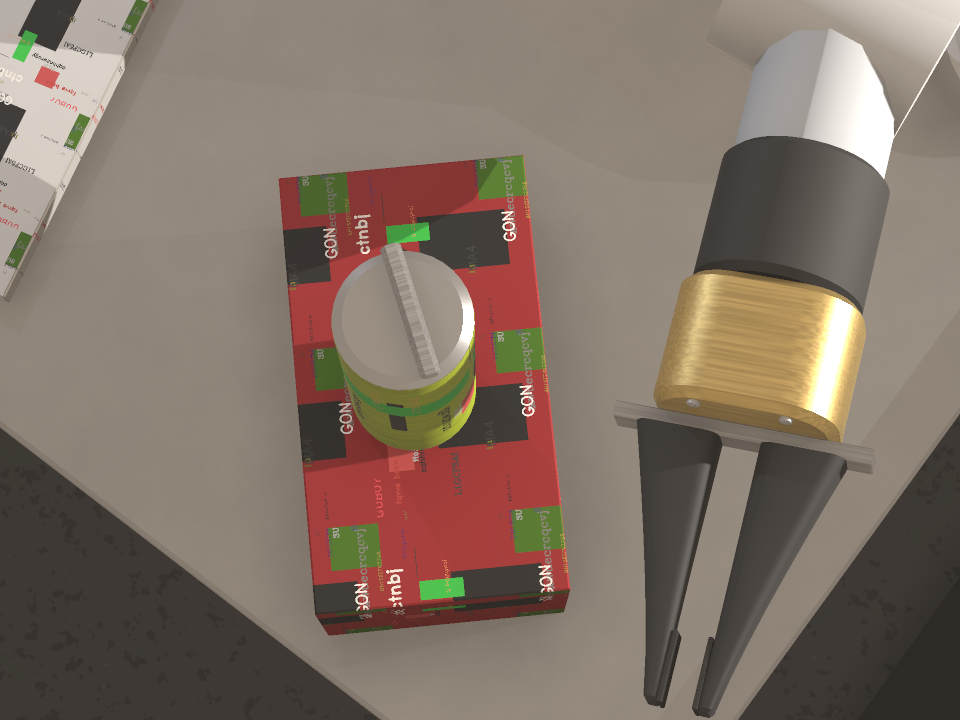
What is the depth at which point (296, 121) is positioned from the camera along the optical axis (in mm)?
1122

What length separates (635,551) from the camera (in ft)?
3.534

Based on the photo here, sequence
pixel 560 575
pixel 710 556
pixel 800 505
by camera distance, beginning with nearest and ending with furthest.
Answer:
pixel 800 505 < pixel 560 575 < pixel 710 556

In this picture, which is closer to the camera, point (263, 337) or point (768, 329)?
point (768, 329)

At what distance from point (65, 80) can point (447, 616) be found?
31.3 cm

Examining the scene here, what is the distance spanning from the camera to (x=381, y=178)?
3.360ft

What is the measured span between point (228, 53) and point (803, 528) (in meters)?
0.422

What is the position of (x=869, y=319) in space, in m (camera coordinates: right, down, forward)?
(0.181, -0.019, 1.100)

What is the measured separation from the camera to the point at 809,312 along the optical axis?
2.792ft

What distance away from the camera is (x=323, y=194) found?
1.023 meters

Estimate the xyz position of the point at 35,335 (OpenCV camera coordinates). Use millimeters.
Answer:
(-206, -11, 1100)

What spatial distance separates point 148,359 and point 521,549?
0.712ft

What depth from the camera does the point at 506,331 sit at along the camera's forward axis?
100.9 centimetres

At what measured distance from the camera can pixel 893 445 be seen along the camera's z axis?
1.087 meters

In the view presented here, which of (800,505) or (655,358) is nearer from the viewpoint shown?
(800,505)

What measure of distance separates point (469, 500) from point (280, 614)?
129mm

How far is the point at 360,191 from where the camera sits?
1023mm
